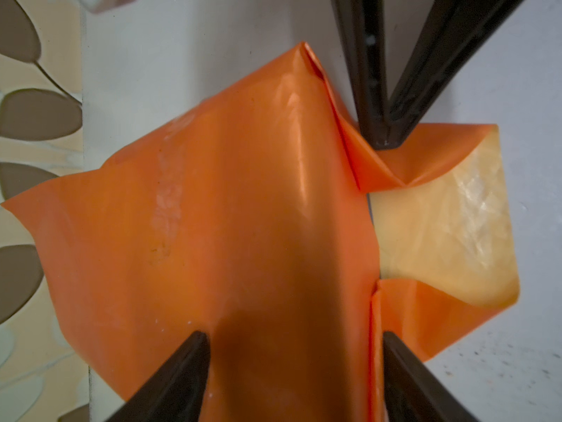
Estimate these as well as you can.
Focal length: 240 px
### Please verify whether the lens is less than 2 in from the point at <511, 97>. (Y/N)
N

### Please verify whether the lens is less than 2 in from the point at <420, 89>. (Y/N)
N

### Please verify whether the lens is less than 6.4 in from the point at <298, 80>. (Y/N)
Y

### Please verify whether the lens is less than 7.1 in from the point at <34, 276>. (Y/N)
N

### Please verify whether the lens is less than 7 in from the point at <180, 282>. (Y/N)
Y

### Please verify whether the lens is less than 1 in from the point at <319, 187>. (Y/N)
N

